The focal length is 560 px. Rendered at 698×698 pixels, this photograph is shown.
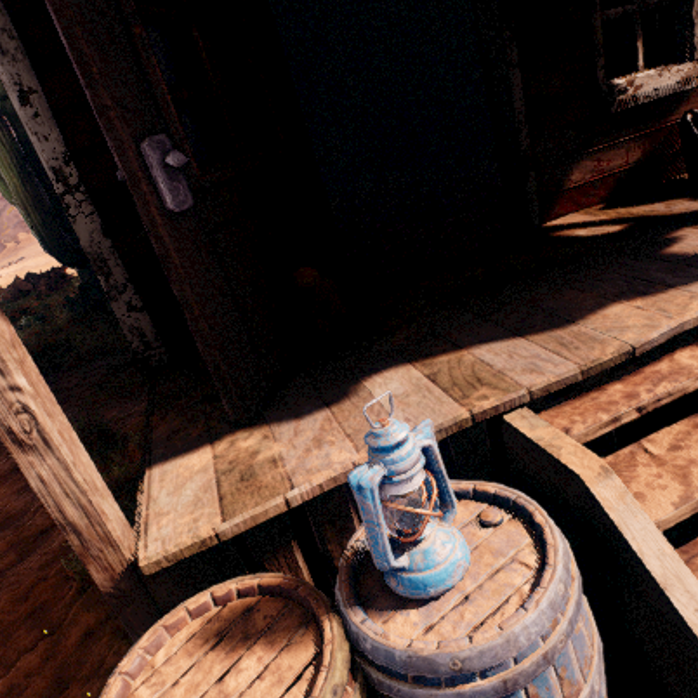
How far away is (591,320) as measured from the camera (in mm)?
2465

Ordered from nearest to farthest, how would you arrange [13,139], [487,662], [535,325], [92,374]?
[487,662]
[535,325]
[92,374]
[13,139]

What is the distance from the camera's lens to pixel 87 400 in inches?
242

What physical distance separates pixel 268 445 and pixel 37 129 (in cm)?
217

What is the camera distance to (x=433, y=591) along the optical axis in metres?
1.32

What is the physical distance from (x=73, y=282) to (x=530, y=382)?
12.1 m

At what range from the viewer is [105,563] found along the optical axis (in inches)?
76.5

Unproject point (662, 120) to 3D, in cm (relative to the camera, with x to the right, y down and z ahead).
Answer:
(244, -176, 416)

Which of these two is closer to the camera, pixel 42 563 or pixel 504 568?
pixel 504 568

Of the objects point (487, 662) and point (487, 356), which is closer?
point (487, 662)

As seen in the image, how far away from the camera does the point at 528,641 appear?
1.17 m

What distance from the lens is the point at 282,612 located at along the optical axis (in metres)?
1.47

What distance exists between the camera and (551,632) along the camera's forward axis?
121 centimetres

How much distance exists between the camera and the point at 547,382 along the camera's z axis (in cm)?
211

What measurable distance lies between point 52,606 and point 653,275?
3706 mm

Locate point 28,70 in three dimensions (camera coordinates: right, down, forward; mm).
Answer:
(-1597, -1400, 3042)

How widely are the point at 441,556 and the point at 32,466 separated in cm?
128

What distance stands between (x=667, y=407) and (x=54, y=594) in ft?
11.4

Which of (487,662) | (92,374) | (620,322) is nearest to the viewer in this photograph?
(487,662)

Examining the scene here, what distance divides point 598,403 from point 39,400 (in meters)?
1.95

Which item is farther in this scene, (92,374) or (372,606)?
(92,374)

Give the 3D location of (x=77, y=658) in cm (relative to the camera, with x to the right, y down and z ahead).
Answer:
(-130, 152, 278)

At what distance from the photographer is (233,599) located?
1.56 metres
